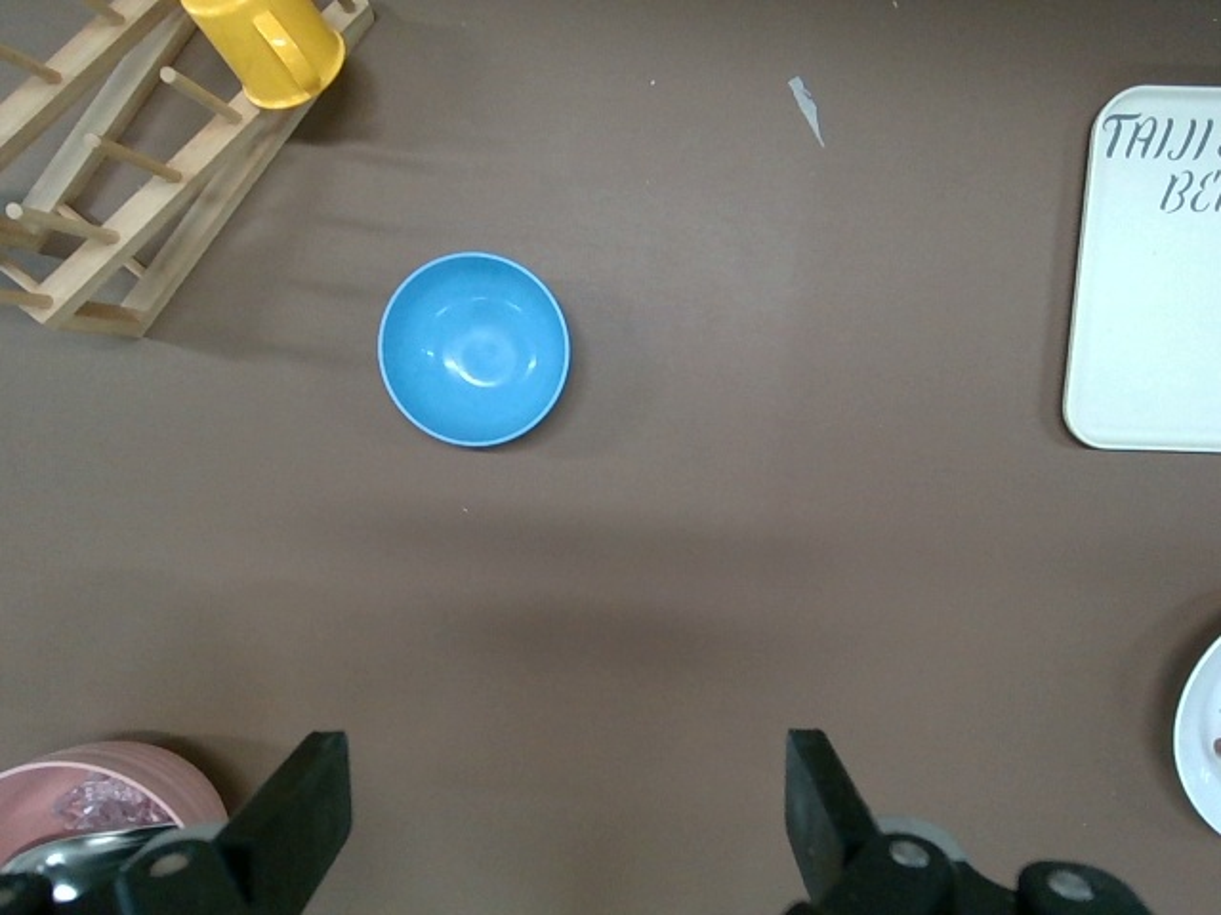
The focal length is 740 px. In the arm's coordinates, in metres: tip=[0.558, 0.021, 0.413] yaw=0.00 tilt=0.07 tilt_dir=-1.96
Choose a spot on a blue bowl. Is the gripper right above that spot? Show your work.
Blue bowl: pixel (472, 342)
Where the gripper would land: (617, 465)
Error right in the picture ≈ -0.107 m
Error up in the picture ≈ 0.097 m
Picture right, in the arm's axes = (cos(yaw), sin(yaw)) = (cos(0.00), sin(0.00)) = (1.000, 0.000)
Picture up, in the arm's axes = (-sin(yaw), cos(yaw)) = (0.000, 1.000)
Move = error right * picture right + error up * picture up = -0.107 * (1.000, 0.000) + 0.097 * (0.000, 1.000) = (-0.107, 0.097) m
Goal = tip + move = (0.558, 0.021) + (-0.107, 0.097) = (0.451, 0.118) m
Length of the move = sqrt((-0.107)^2 + 0.097^2) = 0.144 m
Lined up (within 0.02 m)? 0.144 >= 0.02, so no
